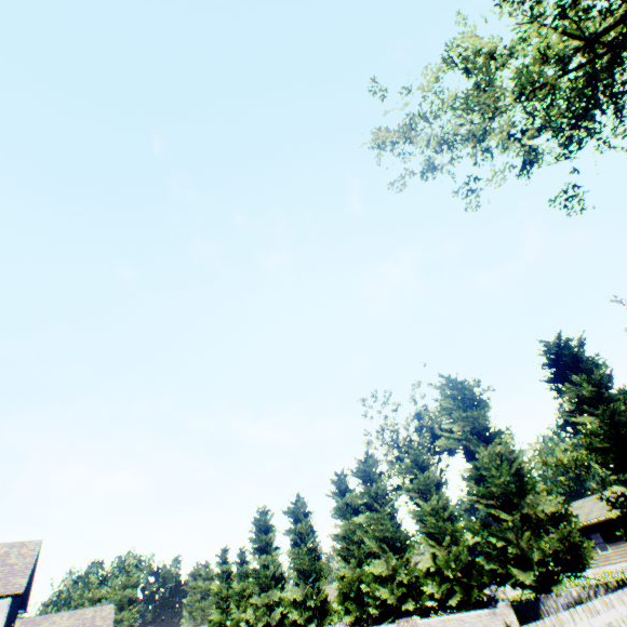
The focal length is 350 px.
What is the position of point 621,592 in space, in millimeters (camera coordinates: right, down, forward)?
(6064, 5530, 6883)

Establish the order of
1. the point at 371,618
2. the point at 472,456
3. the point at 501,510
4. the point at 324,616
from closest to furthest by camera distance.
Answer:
the point at 501,510
the point at 472,456
the point at 371,618
the point at 324,616

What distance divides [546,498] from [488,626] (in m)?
6.93

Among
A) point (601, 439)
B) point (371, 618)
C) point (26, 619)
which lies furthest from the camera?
point (26, 619)

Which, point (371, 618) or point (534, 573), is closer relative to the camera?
point (534, 573)

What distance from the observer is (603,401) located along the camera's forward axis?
59.8 ft

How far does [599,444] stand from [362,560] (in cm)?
2050

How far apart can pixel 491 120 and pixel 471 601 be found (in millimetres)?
24714

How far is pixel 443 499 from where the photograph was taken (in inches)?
933

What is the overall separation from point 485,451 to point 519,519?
3903mm

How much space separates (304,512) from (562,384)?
27.9 metres

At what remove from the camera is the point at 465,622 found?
58.2 feet

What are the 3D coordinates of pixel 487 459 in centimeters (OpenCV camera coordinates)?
(1035, 880, 2081)

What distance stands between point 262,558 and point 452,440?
29716 millimetres

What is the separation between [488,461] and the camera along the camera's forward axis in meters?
21.6

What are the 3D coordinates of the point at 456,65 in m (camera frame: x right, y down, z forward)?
(5.39, -9.36, 13.23)

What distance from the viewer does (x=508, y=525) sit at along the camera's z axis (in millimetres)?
19054

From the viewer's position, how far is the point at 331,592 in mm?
57080

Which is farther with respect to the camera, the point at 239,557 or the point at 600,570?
the point at 239,557

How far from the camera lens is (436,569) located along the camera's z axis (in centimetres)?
2217

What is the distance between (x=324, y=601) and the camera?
106 feet

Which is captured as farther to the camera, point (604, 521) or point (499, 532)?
point (604, 521)

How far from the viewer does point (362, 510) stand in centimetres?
2878
